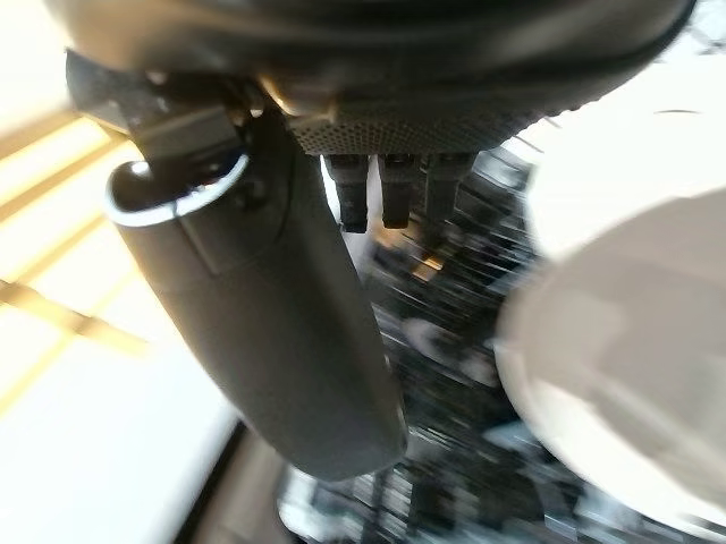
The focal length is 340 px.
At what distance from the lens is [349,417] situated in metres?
0.08

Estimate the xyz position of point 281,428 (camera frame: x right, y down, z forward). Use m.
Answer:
(-0.019, 0.033, 0.079)

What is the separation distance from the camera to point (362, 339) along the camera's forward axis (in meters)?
0.07

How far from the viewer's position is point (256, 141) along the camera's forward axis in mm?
51

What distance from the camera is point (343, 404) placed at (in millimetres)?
77

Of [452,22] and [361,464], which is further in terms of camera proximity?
[361,464]

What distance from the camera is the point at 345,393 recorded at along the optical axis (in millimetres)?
75

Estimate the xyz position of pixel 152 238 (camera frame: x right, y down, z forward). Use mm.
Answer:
(-32, -7, 52)

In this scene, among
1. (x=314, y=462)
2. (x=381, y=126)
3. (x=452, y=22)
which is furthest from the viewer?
(x=314, y=462)

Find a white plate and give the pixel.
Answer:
(619, 387)

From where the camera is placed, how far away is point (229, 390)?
73mm

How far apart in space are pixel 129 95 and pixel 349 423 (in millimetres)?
74

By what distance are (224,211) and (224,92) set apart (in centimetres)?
1.6

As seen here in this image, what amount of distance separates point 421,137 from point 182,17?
1.60 inches

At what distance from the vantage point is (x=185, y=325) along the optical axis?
63 mm

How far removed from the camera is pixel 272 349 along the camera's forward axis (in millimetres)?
66

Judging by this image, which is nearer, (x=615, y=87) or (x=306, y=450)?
(x=615, y=87)

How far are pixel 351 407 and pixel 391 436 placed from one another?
1.9cm
